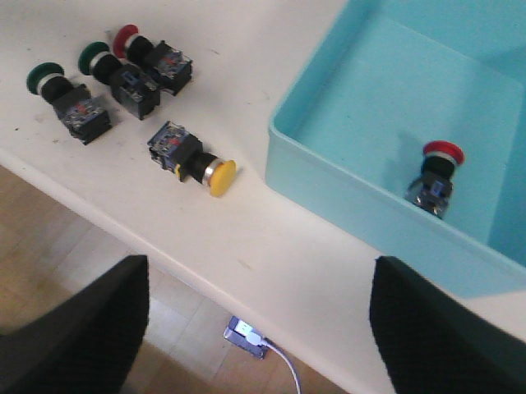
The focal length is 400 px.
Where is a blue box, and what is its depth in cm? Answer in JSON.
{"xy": [406, 74], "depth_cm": 48.1}
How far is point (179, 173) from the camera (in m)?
0.37
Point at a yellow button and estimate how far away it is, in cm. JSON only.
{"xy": [223, 176], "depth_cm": 36.8}
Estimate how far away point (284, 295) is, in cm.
35.6
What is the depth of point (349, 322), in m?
0.35
